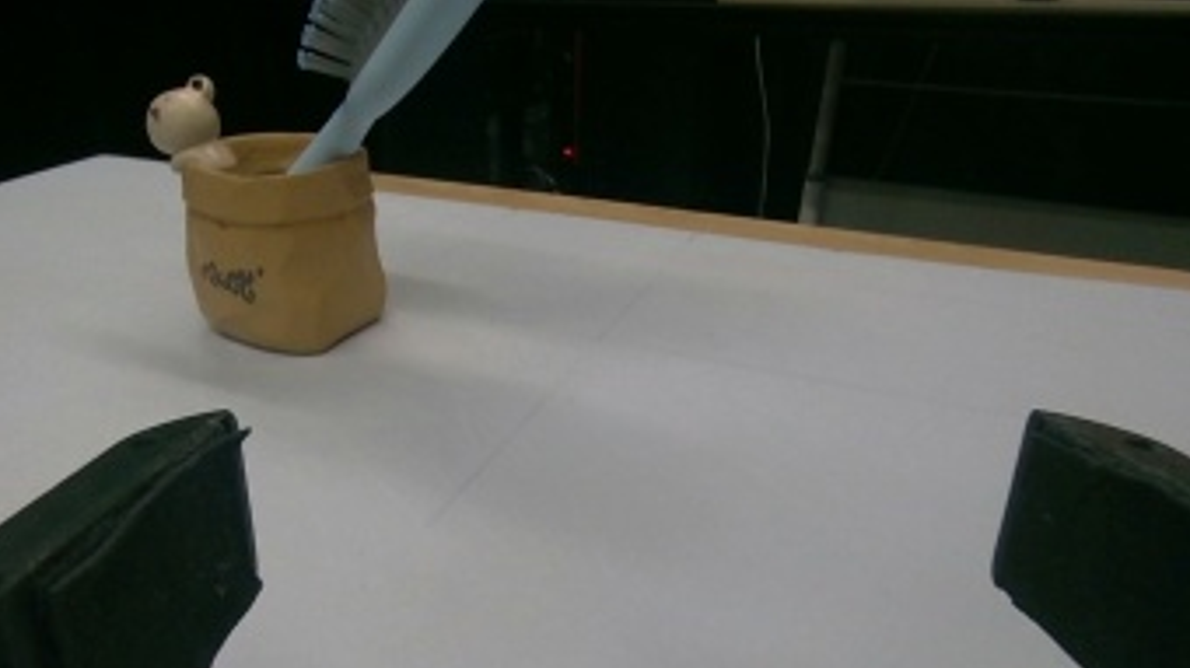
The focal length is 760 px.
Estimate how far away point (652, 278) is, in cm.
39.1
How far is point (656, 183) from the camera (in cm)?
178.3
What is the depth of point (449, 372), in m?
0.31
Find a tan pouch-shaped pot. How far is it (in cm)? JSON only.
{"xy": [285, 253], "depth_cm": 29.8}
